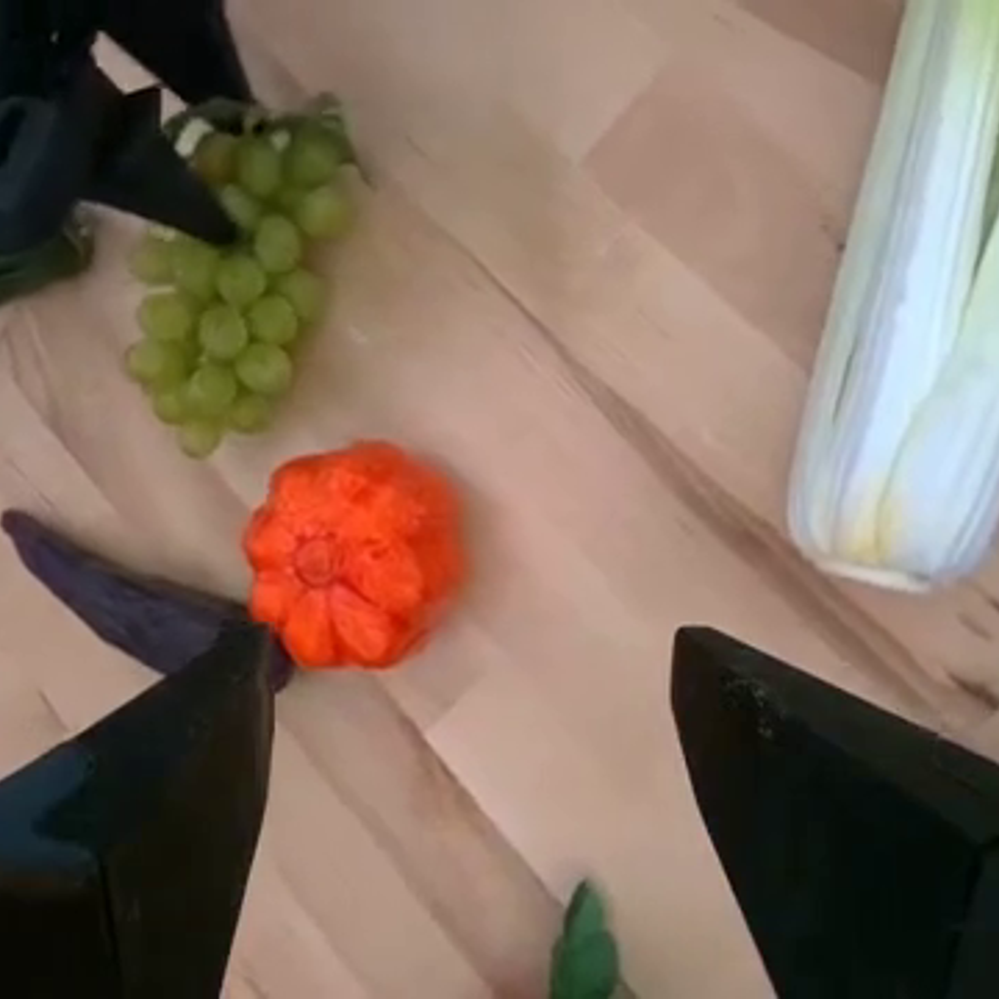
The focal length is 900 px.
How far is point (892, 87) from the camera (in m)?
0.25
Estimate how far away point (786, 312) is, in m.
0.28
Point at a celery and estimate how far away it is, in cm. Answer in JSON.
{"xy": [964, 278], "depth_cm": 22.7}
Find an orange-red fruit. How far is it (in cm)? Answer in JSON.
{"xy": [345, 550], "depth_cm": 28.8}
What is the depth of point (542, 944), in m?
0.32
